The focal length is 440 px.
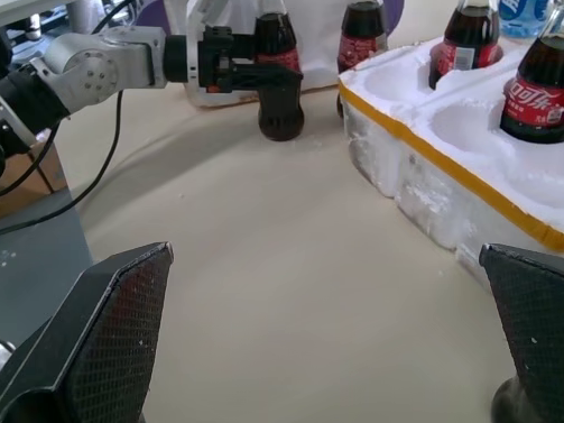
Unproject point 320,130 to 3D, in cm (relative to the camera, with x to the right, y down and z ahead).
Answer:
(4.6, -9.8, 54.4)

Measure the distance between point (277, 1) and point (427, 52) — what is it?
0.160 m

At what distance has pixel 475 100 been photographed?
38.7 centimetres

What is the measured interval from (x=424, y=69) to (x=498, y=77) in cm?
6.8

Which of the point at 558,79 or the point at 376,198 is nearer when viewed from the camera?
the point at 558,79

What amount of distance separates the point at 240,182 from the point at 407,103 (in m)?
0.198

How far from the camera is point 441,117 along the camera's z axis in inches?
14.98

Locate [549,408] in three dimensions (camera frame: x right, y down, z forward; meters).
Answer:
(0.047, 0.034, 0.078)

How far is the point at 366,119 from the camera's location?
406mm

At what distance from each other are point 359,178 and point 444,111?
0.395 feet

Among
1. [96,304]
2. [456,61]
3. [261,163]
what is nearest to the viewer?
[96,304]

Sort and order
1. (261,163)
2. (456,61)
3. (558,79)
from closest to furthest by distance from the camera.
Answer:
1. (558,79)
2. (456,61)
3. (261,163)

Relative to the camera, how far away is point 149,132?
574 millimetres

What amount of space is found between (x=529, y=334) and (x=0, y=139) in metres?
0.426

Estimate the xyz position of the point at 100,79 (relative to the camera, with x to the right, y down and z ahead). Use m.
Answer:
(-0.173, -0.126, 0.416)

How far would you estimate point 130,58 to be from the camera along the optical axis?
42.6 cm

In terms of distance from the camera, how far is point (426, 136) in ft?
1.146

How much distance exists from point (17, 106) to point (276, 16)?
26.4 cm

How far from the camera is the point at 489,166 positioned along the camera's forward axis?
32.2 cm

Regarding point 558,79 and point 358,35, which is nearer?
point 558,79

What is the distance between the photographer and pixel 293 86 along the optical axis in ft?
1.607

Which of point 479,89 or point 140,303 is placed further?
point 479,89

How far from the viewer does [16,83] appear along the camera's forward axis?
0.385 metres
